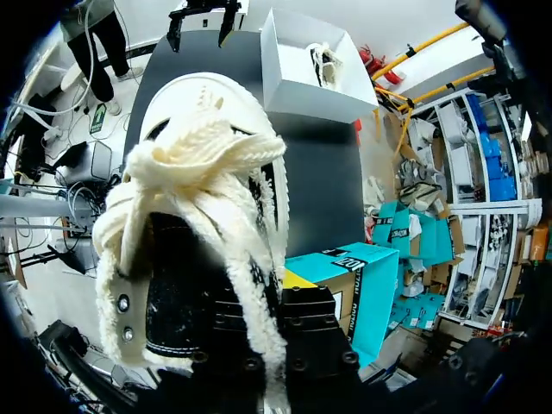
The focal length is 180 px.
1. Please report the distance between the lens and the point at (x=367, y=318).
43.9 cm.
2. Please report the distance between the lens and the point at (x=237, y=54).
41.7 cm.
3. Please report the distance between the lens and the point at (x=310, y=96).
36.8 cm.
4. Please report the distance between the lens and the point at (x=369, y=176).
150.0 cm.
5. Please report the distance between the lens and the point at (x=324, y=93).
35.3 cm.
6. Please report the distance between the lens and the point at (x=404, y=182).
138.6 cm.
